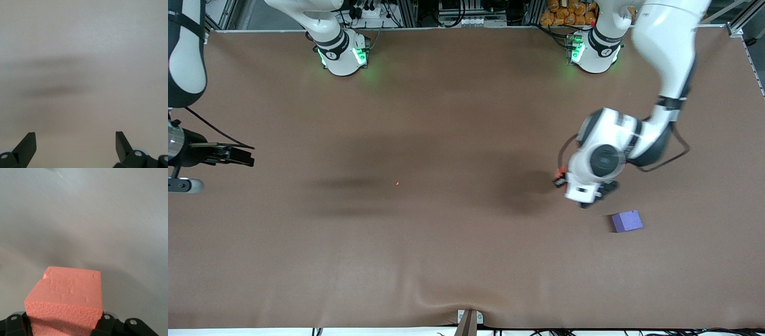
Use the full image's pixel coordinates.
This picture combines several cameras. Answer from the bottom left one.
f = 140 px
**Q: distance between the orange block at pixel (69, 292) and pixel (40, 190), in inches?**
7.2 inches

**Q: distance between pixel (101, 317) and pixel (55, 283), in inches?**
2.0 inches

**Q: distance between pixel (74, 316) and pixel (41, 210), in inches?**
7.4 inches

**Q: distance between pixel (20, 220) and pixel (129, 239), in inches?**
7.4 inches

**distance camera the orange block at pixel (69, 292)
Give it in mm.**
About 119 millimetres.

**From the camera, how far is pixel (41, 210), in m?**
0.239 metres or so.

